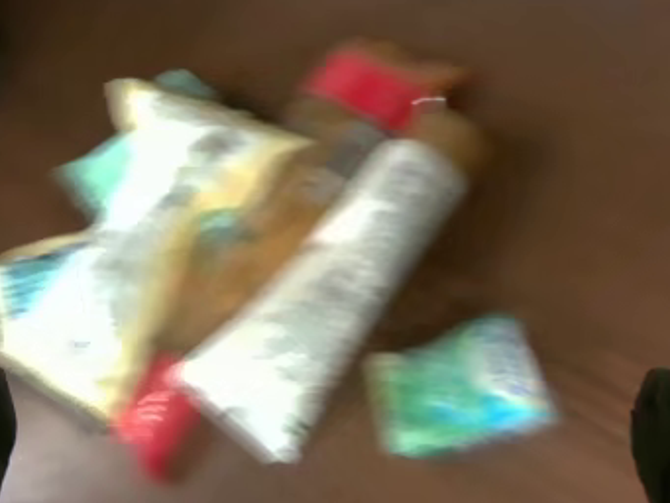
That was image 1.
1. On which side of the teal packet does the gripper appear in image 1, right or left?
Left.
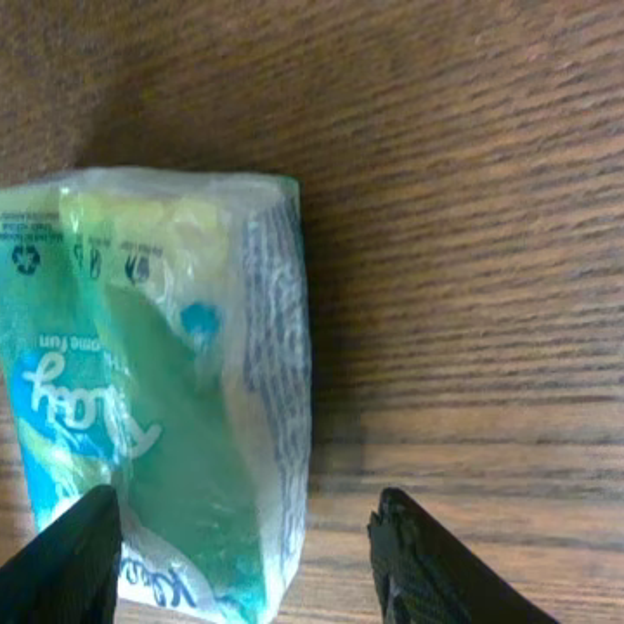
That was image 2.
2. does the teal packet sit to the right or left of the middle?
Left.
